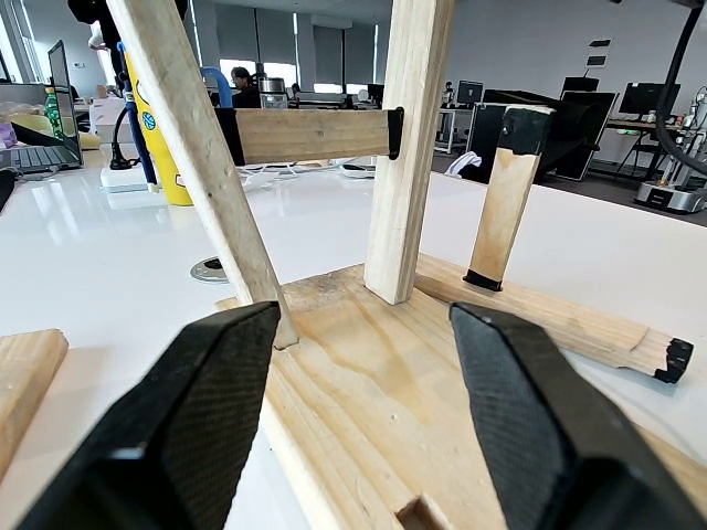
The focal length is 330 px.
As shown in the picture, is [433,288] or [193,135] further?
[433,288]

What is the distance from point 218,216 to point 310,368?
8.5 centimetres

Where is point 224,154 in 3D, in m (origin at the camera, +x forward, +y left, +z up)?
(0.142, 0.057, 0.057)

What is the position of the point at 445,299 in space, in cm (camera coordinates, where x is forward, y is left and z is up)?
(26.8, -6.9, -0.9)

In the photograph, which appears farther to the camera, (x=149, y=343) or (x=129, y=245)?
(x=129, y=245)

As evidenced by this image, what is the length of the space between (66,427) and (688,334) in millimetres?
400

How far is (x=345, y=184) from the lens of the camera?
658 millimetres

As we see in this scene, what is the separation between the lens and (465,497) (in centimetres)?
11.8

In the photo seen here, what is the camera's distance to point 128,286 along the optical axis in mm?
289

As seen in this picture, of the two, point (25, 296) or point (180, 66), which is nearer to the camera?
point (180, 66)

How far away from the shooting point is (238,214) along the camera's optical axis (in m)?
0.151

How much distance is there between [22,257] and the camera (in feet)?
1.096

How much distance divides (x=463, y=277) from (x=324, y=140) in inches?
6.15

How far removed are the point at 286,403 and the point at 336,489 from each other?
0.045m

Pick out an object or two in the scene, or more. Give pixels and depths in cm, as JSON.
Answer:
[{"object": "seat board", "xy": [365, 387], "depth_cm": 16.1}]

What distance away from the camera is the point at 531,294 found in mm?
258

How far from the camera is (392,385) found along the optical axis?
0.534ft

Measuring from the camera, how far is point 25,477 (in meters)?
0.141
